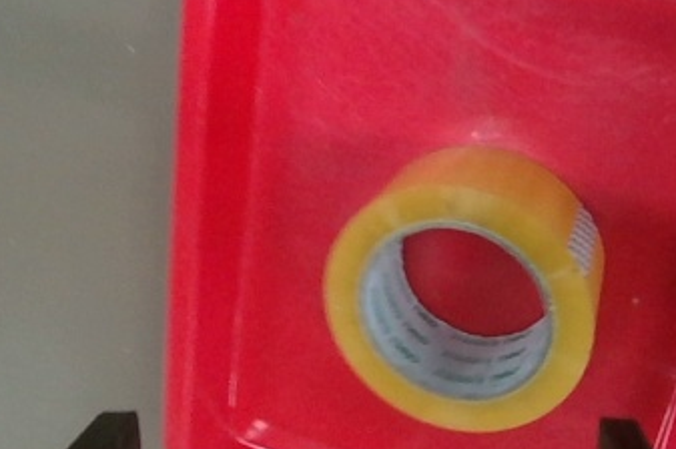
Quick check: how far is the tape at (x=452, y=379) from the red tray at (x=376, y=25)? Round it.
16 centimetres

